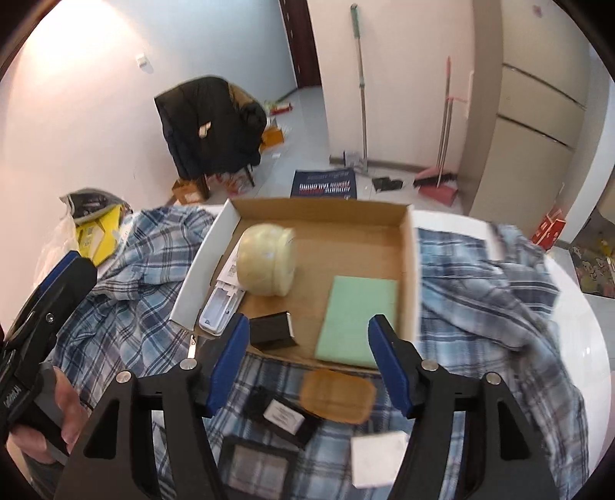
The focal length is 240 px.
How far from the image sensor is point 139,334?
0.839ft

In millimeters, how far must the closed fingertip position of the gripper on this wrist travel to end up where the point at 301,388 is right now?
112

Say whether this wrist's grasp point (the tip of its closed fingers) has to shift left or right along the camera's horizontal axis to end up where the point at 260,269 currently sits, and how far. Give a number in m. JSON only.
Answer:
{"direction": "left", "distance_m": 0.043}

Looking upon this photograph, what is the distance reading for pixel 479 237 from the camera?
266mm

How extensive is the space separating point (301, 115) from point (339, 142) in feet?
4.513

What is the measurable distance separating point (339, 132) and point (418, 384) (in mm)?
1671

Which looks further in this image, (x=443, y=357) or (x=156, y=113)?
(x=156, y=113)

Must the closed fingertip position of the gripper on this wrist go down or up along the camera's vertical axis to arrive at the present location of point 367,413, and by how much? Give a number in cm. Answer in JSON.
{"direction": "down", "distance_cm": 9.5}

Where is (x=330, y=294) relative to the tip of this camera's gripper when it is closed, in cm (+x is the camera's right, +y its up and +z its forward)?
(2.5, -0.3, 11.8)

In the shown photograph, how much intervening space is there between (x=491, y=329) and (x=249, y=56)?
10.985 ft

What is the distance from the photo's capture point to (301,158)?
1.824 metres

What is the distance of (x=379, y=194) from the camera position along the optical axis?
1.417 meters

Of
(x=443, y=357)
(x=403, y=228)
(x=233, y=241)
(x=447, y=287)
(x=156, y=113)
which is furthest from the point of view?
(x=156, y=113)

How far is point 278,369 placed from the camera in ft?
0.701

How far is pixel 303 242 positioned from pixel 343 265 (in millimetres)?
60

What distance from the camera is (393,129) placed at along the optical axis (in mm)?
1287

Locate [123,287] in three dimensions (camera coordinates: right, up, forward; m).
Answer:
(-0.257, -0.044, 0.257)

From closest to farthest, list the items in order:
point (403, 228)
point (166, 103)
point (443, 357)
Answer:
point (443, 357)
point (403, 228)
point (166, 103)

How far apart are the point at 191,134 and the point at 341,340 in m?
1.427

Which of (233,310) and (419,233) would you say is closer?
(233,310)

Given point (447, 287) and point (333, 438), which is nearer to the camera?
point (333, 438)

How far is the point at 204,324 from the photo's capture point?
237mm

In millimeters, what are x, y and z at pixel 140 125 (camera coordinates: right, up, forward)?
(-1240, 980, 1242)

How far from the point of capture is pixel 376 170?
5.123 feet

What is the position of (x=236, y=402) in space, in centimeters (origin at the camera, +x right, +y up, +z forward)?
(-6.9, -14.4, 19.4)

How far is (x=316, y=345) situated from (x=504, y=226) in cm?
31.4

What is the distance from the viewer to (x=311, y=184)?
1.564 m
